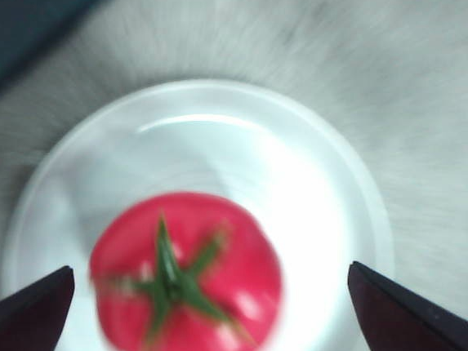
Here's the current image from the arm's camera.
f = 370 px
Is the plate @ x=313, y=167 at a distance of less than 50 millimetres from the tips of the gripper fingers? no
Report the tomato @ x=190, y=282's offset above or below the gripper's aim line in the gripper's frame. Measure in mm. 9 down
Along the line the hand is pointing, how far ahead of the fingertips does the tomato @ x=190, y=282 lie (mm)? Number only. 9
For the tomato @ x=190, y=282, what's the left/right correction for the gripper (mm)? 9 left
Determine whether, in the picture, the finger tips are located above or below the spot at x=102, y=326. above
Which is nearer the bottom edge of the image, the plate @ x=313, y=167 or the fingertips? the fingertips
